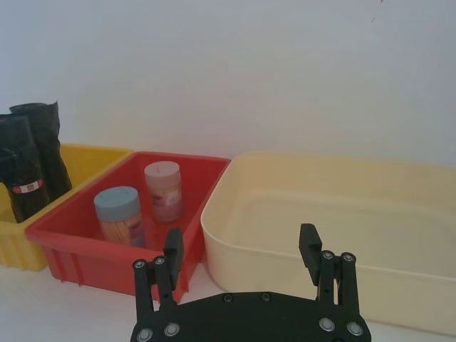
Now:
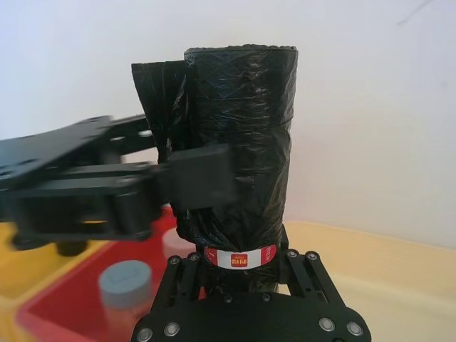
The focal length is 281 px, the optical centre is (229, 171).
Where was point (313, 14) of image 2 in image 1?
out of view
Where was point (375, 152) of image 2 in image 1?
[308, 84]
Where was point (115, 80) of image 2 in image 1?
[59, 37]
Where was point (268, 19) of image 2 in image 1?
out of view
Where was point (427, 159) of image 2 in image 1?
[349, 86]
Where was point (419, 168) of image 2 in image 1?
[343, 94]
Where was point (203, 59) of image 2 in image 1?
moved
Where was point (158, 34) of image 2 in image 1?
out of view
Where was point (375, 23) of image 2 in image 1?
out of view
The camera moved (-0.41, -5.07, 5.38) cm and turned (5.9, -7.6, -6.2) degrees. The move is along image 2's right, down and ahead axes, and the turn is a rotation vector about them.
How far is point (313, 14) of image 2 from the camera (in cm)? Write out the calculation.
In image 1: out of view, so can't triangulate
Depth ≈ 37.0 cm
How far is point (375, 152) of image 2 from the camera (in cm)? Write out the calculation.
In image 1: (308, 84)
Lens distortion: small
With the camera's turn undone = (308, 84) rotated by (-5.9, 7.6, 6.2) degrees = (355, 123)
Parallax in y = 123 − 152 = -29 px
Pixels from centre = 123 − 171 = -48 px
Depth = (focal length × move down − pixels from centre × move ahead) / parallax = (281 × (-5.07) − (-48) × 5.38) / (-29) = (-1424.67 − (-258.24)) / (-29) = -1166.43 / (-29) = 40.2 cm
